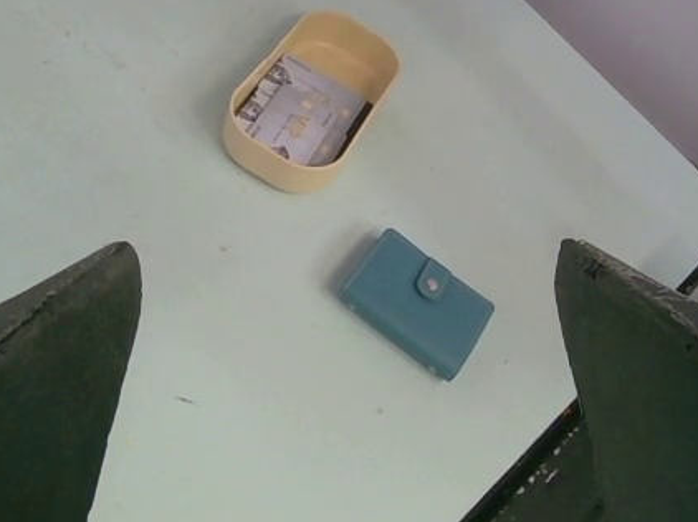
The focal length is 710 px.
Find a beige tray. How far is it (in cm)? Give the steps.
Position in the image: (328, 42)
Edges: (258, 66), (361, 135)
Size in pixels = √((361 − 258)² + (135 − 66)²) = 124 px
Real size ≈ 10.8 cm
Depth = focal length × real size ÷ size in pixels = 710 × 10.8 ÷ 124 = 61.8 cm
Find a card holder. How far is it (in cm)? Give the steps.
Position in the image: (406, 294)
Edges: (362, 261), (474, 346)
Size in pixels = √((474 − 362)² + (346 − 261)²) = 141 px
Real size ≈ 10.3 cm
Depth = focal length × real size ÷ size in pixels = 710 × 10.3 ÷ 141 = 51.9 cm
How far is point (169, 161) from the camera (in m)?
0.553
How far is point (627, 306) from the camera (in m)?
0.109
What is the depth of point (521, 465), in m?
0.511
